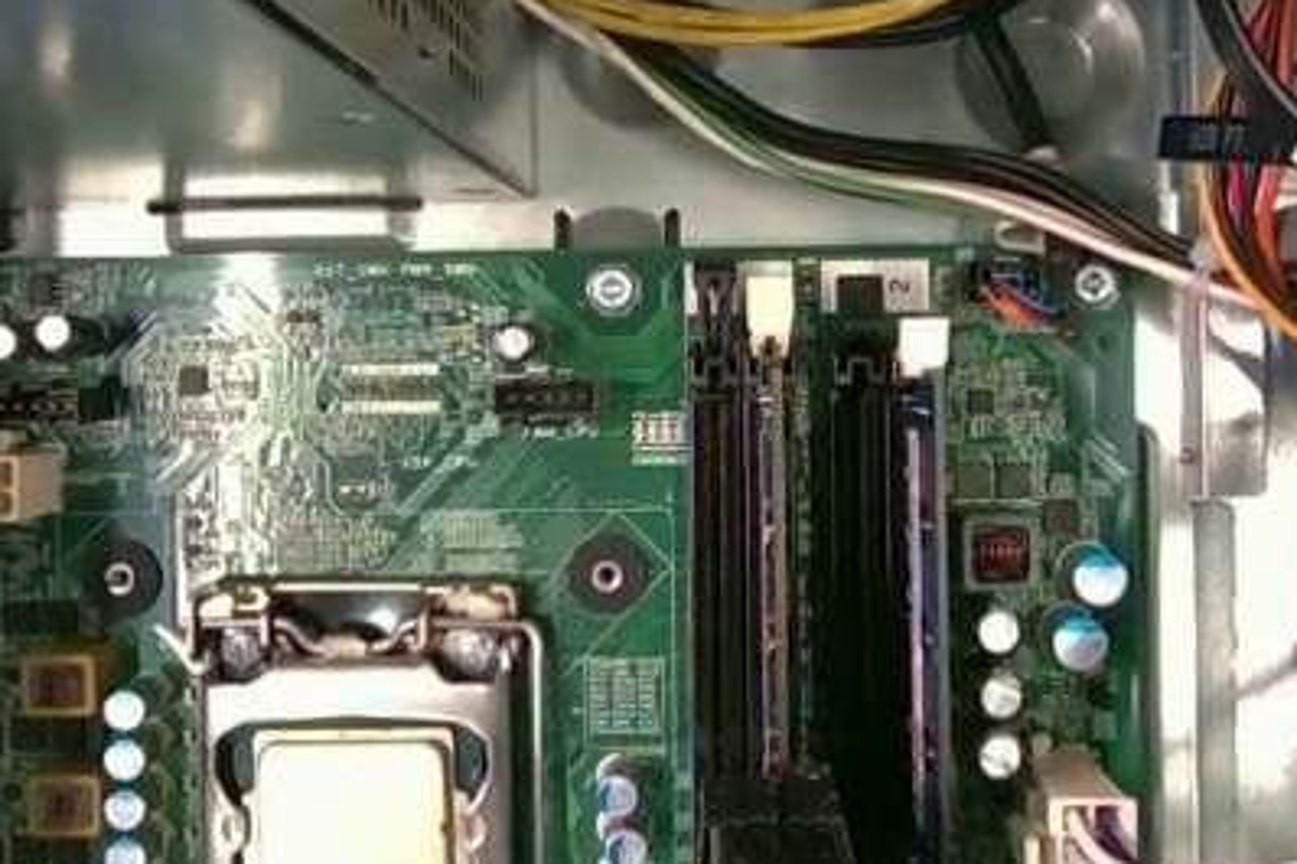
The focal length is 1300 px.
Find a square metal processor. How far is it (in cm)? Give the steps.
Location: (353, 806)
Edges: (251, 842), (453, 837)
Size in pixels = sqrt((453 - 251)^2 + (842 - 837)^2) = 202 px
Real size ≈ 3.0 cm
Depth = focal length * real size / size in pixels = 1300 * 3.0 / 202 = 19.3 cm
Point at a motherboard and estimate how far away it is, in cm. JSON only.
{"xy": [164, 637], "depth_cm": 19.6}
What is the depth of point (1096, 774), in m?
0.178
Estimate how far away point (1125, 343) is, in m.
0.195
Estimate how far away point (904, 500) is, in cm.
18.0
